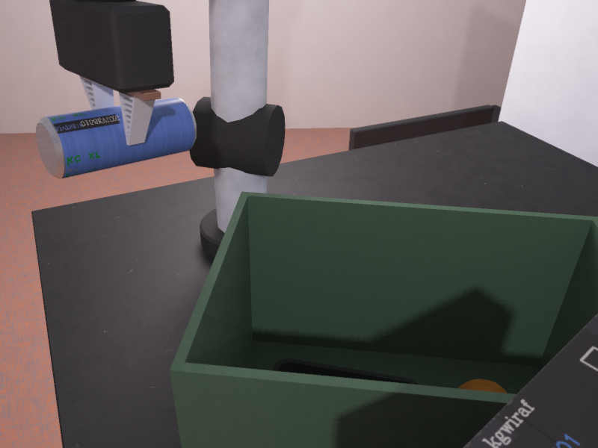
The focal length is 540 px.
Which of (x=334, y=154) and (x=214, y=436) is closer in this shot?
(x=214, y=436)

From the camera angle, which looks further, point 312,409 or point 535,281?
point 535,281

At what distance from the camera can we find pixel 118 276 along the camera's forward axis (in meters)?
0.815

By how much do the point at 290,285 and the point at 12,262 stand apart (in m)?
1.665

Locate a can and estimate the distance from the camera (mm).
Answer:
(107, 139), 461 mm

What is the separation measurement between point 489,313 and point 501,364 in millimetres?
86

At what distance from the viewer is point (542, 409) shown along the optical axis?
23.4 centimetres

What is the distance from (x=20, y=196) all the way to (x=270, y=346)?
6.745ft

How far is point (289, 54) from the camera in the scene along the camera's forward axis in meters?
2.848

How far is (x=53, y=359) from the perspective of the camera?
67.2cm

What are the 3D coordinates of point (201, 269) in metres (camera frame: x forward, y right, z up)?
(0.835, -0.151, -0.070)

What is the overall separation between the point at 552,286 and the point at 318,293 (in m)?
0.267

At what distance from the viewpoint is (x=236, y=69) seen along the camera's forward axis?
2.373 ft

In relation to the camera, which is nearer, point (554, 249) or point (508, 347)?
point (554, 249)

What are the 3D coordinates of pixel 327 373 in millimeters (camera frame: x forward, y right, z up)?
(624, 33, -174)

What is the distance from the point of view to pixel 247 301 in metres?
0.641

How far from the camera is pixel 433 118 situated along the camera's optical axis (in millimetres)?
2180

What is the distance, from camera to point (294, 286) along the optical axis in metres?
0.648
